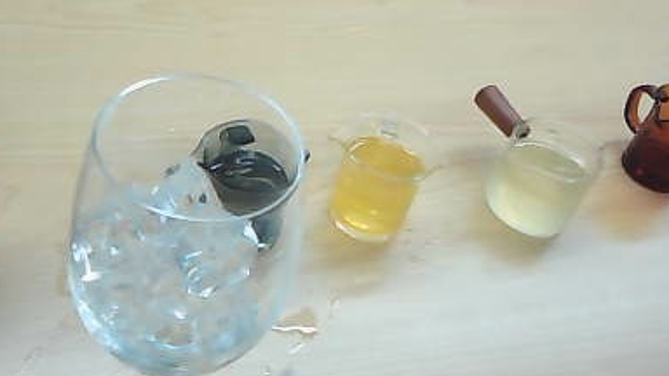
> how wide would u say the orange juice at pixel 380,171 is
Around 1.8 inches
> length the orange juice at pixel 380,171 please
Around 2.6 inches
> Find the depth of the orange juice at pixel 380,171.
Around 18.8 inches
